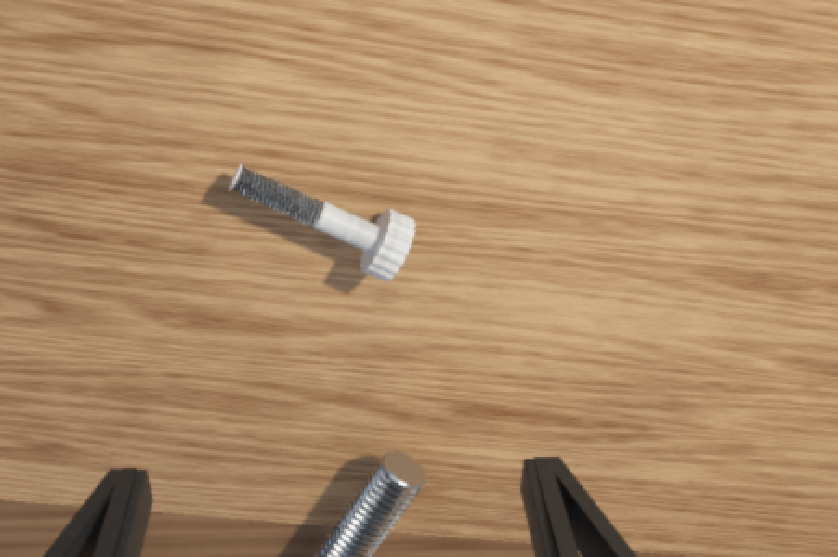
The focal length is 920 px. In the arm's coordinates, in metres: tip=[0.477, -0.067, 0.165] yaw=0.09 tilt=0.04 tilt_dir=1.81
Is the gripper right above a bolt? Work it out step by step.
Bolt: pixel (337, 221)
Where the gripper would land: (340, 166)
Offset right in the picture ≈ -0.001 m
Offset up in the picture ≈ -0.011 m
Picture right, in the arm's axes = (cos(yaw), sin(yaw)) = (cos(0.09), sin(0.09)) = (0.996, 0.090)
Picture up, in the arm's axes = (-sin(yaw), cos(yaw)) = (-0.090, 0.996)
Move = offset right × picture right + offset up × picture up = -0.001 × (0.996, 0.090) + (-0.011) × (-0.090, 0.996) = (0.000, -0.011) m
Target = tip + move = (0.477, -0.067) + (0.000, -0.011) = (0.477, -0.078) m
Distance to move = √(0.000² + (-0.011)²) = 0.011 m
Lined up (within 0.02 m)? 0.011 < 0.02, so yes
